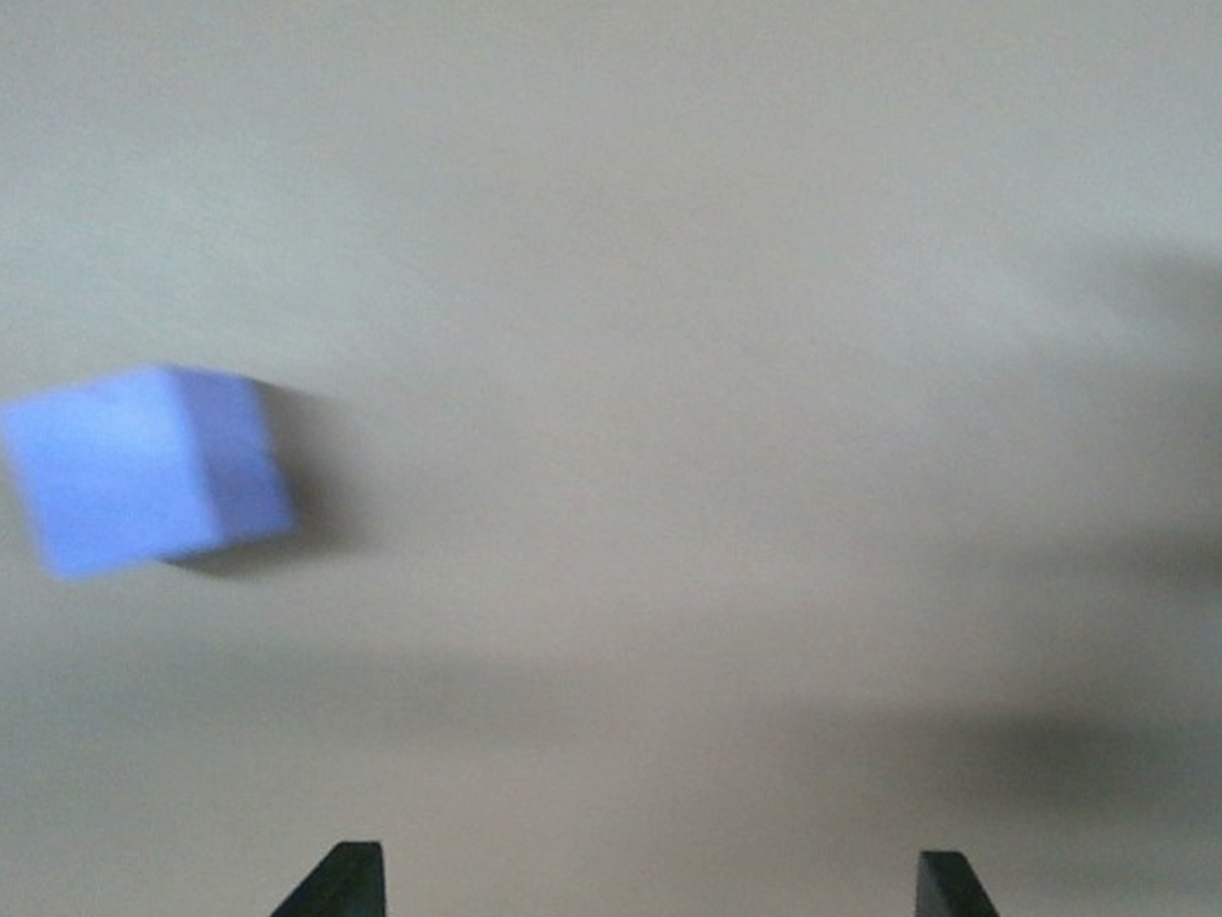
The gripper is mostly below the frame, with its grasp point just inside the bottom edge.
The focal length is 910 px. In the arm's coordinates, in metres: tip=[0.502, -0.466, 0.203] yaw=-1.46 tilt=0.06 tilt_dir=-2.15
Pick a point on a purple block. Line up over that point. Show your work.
Purple block: at (145, 463)
Going straight down, the gripper lands at: (662, 643)
Gap right in the picture: about -0.168 m
Gap up in the picture: about 0.078 m
Picture right, in the arm's axes = (cos(yaw), sin(yaw)) = (cos(-1.46), sin(-1.46)) = (0.111, -0.994)
Picture up, in the arm's axes = (-sin(yaw), cos(yaw)) = (0.994, 0.111)
Move = gap right * picture right + gap up * picture up = -0.168 * (0.111, -0.994) + 0.078 * (0.994, 0.111) = (0.059, 0.176) m
New position = tip + move = (0.502, -0.466) + (0.059, 0.176) = (0.561, -0.290) m
Length of the move = sqrt(0.059^2 + 0.176^2) = 0.186 m
Lined up before moving (within 0.02 m)? 0.186 >= 0.02, so no
